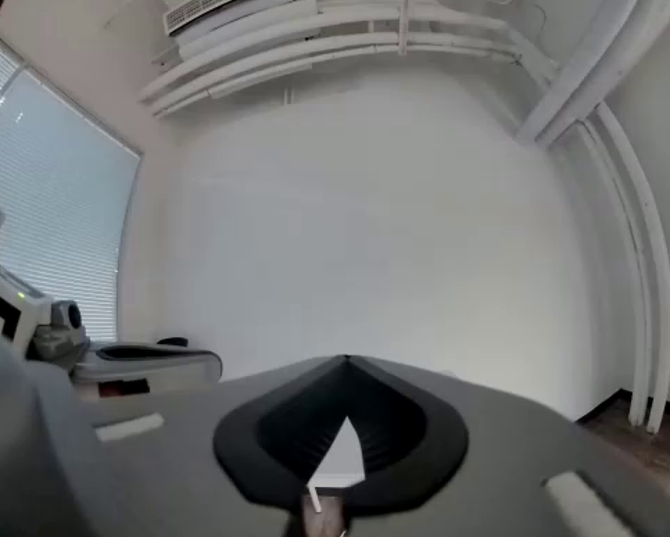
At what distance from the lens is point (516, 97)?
1022 mm

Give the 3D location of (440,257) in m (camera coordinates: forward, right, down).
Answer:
(0.965, 0.524, -0.052)

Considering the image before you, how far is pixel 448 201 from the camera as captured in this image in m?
0.999

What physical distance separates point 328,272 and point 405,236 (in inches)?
17.04

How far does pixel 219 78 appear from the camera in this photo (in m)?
1.040

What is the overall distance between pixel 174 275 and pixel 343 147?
135.4 cm

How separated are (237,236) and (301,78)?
4.662 ft

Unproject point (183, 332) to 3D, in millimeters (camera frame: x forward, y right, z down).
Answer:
(1127, -930, 399)

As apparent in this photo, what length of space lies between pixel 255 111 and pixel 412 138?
1210 mm

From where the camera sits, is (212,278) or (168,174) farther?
(168,174)

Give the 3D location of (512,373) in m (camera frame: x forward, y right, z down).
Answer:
(0.810, 0.900, 0.563)

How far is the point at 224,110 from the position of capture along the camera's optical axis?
1.424 m

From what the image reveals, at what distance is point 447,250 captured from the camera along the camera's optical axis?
965mm

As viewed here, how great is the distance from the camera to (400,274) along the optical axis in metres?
0.986

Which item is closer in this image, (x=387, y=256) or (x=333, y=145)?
(x=387, y=256)

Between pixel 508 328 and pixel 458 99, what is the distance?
1556 millimetres

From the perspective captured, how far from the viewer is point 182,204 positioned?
4.244 ft

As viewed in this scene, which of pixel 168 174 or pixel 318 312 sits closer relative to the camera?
pixel 318 312

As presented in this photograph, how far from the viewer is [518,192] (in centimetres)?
93.6

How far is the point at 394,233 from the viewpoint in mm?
1020

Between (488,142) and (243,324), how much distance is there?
1850 mm
